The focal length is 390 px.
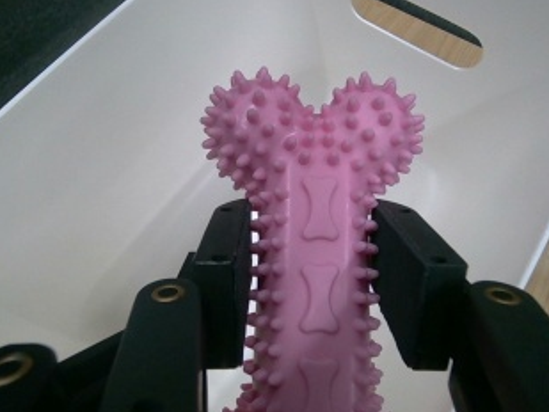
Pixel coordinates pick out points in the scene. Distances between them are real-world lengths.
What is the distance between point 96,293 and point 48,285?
4.4cm

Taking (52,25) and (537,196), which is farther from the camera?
(52,25)

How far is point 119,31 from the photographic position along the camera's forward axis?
0.540ft

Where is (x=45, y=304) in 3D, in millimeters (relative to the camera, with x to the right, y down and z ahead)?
(-121, 52, 201)

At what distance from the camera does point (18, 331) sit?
0.167 metres

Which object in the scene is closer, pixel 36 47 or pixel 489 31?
pixel 489 31

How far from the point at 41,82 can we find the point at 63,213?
71 millimetres

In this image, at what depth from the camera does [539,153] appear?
178 millimetres

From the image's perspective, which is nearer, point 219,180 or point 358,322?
point 358,322

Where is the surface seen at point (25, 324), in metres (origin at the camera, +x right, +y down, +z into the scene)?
(-0.115, 0.055, 0.176)

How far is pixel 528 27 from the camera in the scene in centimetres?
18.3

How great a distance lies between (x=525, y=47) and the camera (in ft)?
0.626

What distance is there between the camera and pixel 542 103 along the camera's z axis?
0.192 metres

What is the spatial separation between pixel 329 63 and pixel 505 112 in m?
0.119

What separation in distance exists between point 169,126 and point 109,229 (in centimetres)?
7.2

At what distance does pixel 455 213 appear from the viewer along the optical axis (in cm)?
26.2

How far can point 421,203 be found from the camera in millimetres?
278
